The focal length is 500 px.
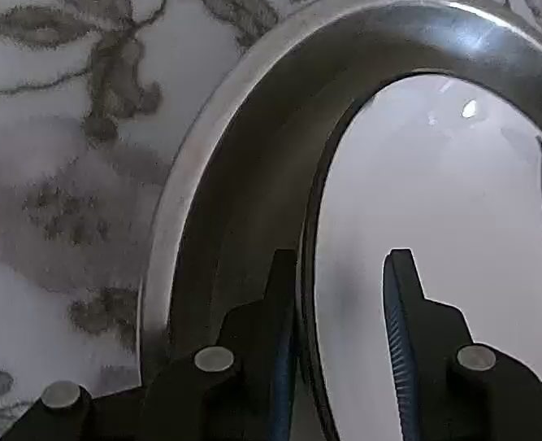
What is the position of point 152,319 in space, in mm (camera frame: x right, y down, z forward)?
(-26, 22, 105)

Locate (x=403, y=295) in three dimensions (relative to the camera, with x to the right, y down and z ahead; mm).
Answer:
(27, 16, 100)

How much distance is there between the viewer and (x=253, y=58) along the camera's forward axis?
0.394ft

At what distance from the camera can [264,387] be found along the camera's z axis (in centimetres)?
8.0

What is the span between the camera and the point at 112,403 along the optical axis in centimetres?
7.9

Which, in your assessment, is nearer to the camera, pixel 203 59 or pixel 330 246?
pixel 330 246

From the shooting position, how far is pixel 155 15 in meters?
0.168

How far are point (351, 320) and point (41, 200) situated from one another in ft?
0.332

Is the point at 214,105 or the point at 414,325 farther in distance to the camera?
the point at 214,105

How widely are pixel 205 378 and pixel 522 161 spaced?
5.95 inches

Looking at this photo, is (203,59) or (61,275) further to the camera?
(203,59)

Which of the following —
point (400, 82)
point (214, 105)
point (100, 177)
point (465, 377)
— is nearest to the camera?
point (465, 377)

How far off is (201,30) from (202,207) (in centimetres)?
9.0

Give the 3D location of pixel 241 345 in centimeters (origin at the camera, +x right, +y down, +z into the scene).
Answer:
(-0.6, 2.3, 9.0)

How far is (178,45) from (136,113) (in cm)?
3.0

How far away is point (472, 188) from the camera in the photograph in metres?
0.164

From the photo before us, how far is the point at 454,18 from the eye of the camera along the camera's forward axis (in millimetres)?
154

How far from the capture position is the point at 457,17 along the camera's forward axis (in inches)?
6.03

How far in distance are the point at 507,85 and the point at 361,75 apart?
0.066m

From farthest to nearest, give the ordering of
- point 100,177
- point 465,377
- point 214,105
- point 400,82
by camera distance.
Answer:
1. point 100,177
2. point 400,82
3. point 214,105
4. point 465,377

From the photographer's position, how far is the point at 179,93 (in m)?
0.170

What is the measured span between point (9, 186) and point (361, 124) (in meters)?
0.111

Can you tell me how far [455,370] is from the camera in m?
0.074
